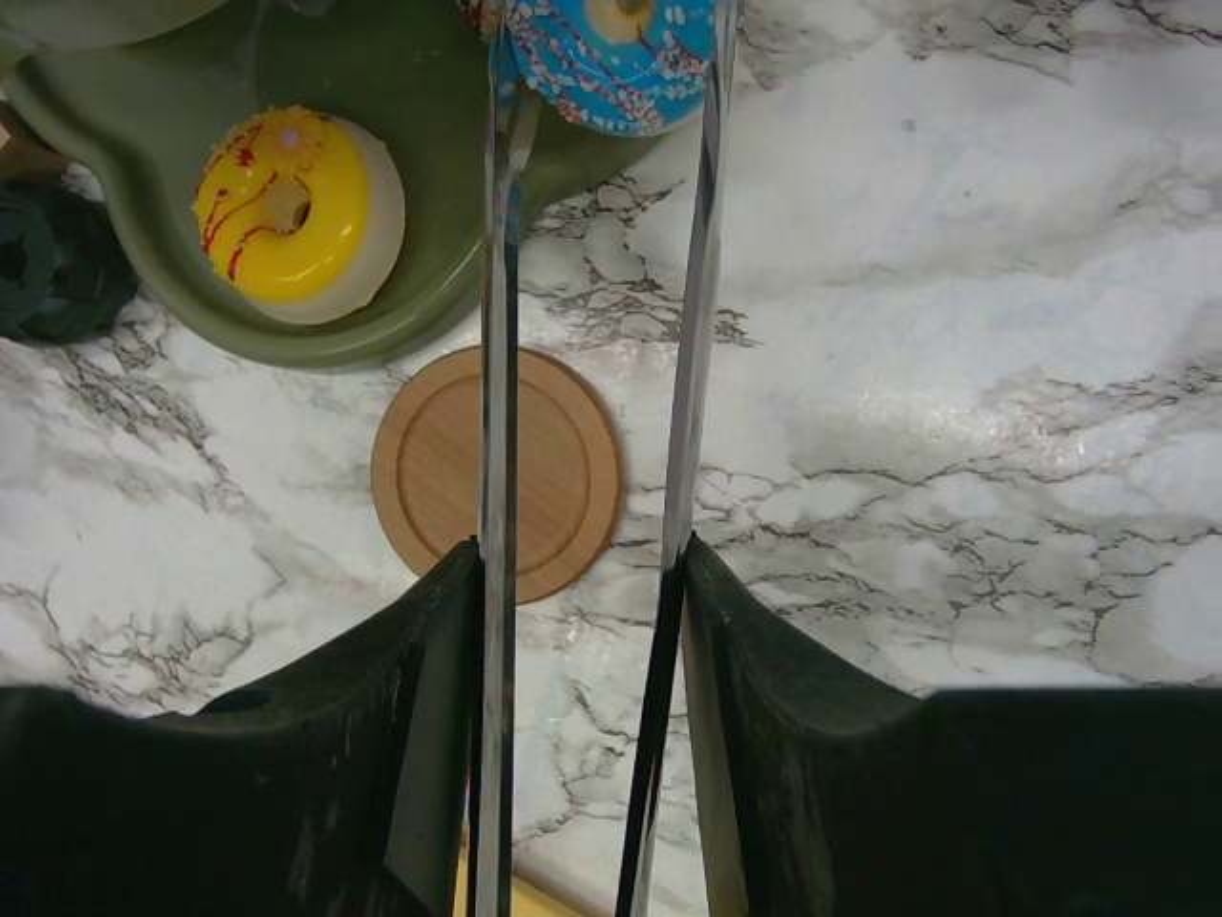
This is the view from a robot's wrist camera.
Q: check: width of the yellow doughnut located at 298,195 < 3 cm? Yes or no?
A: no
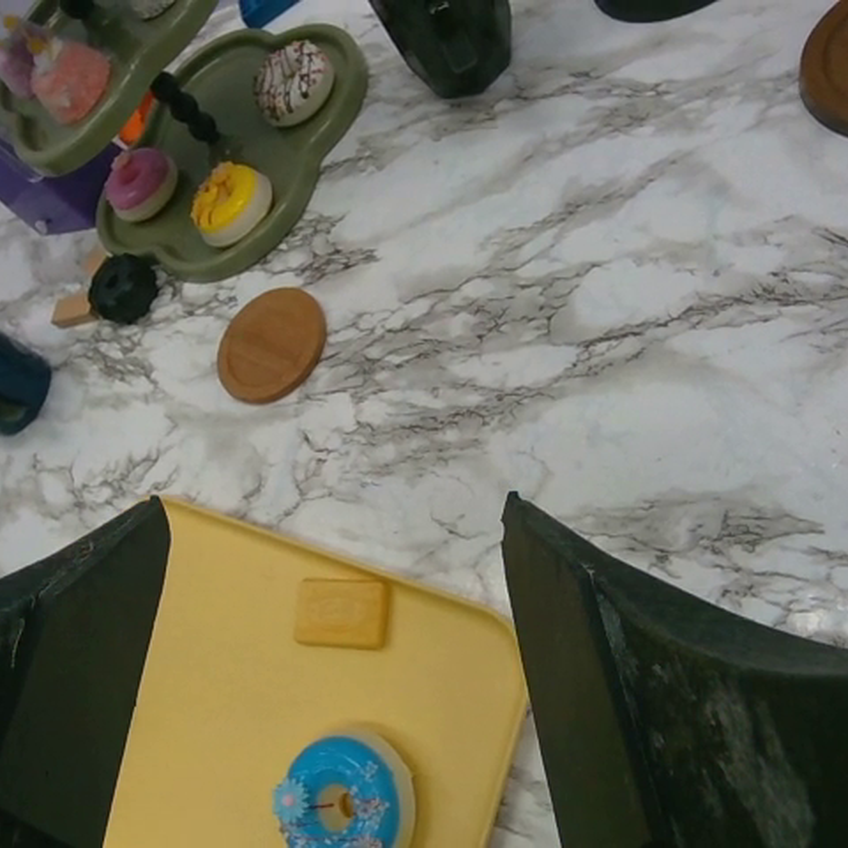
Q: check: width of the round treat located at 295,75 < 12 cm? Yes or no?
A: yes
